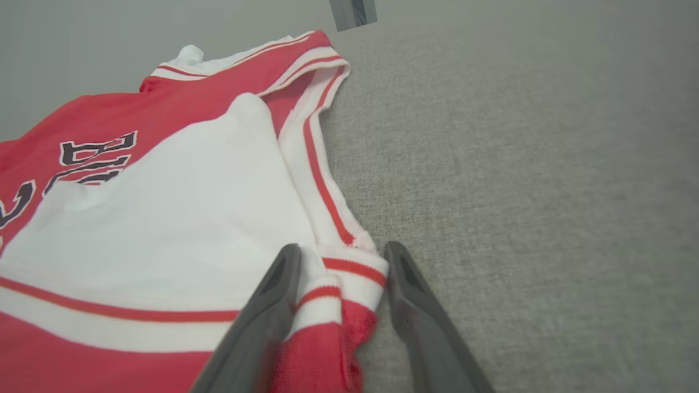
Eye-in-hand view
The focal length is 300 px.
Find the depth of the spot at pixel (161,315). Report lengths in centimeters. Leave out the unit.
10

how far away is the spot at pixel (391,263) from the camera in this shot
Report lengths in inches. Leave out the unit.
4

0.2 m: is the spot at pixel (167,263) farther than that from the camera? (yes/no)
No.

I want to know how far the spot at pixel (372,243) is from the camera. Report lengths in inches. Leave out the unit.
4

